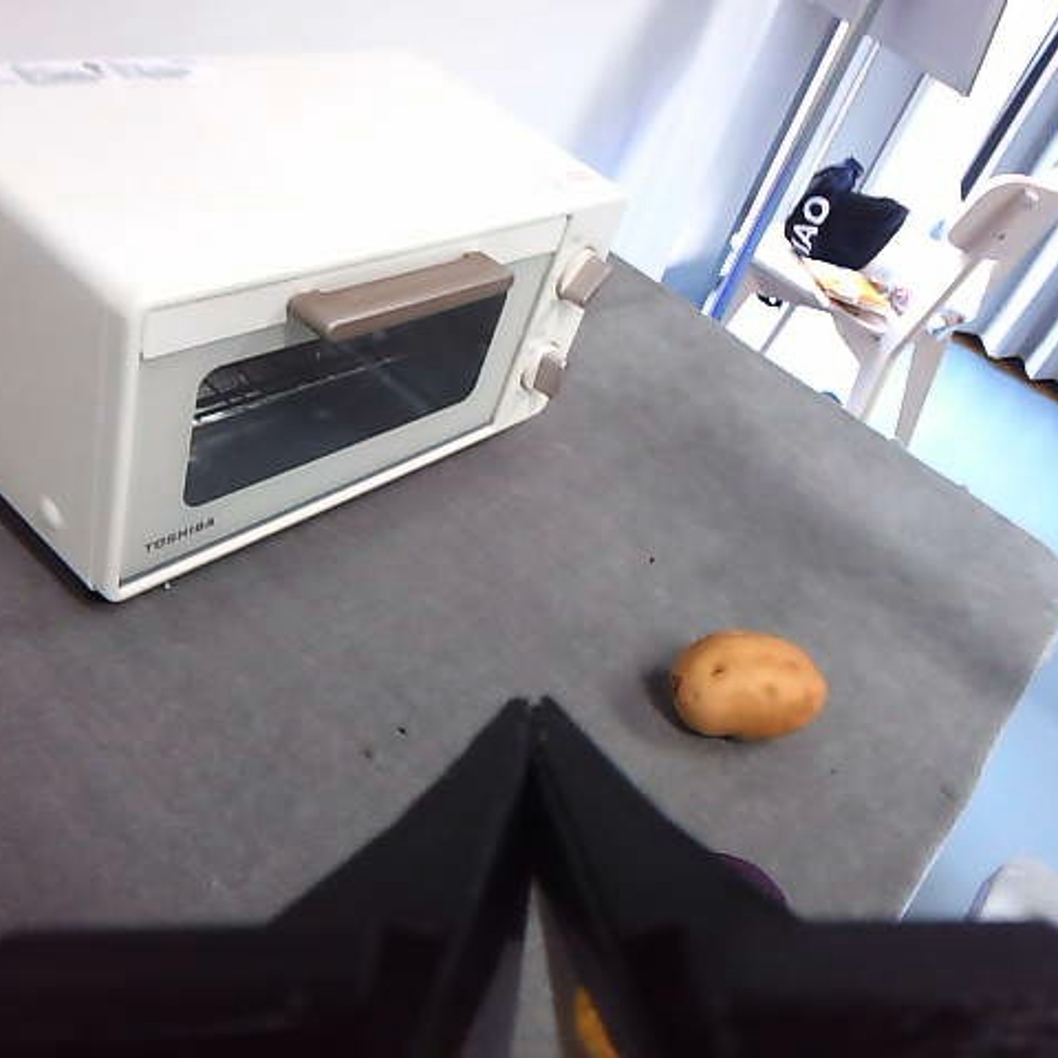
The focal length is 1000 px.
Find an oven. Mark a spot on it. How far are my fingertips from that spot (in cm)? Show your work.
Where the fingertips would meet: at (538, 770), depth ≈ 12.3 cm
Oven: at (252, 285), depth ≈ 43.0 cm
Forward = object depth - fingertip depth = 43.0 - 12.3 = 30.7 cm
Right of the fingertips ≈ -12.0 cm
Down from the fingertips ≈ -13.5 cm
Total distance = sqrt(forward^2 + right^2 + down^2) = sqrt(30.7^2 + (-12.0)^2 + (-13.5)^2) = 35.6 cm
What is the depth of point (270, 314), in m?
0.448
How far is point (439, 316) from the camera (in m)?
0.564
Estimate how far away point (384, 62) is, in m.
0.663
